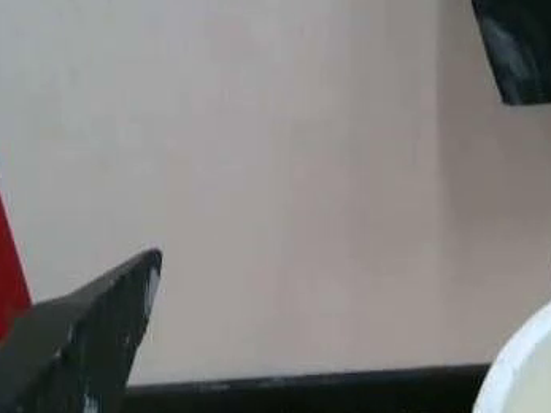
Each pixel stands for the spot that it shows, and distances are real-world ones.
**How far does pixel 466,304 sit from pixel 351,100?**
about 19.5 cm

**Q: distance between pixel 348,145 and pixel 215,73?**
about 12.4 cm

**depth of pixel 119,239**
about 51.1 cm

